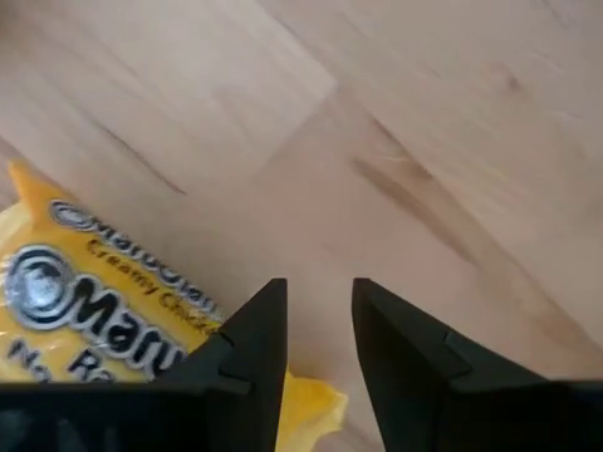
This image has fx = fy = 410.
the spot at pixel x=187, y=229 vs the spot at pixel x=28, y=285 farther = The spot at pixel x=187, y=229.
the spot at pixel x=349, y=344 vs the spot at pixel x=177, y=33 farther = The spot at pixel x=349, y=344.
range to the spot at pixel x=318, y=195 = 0.153 m.
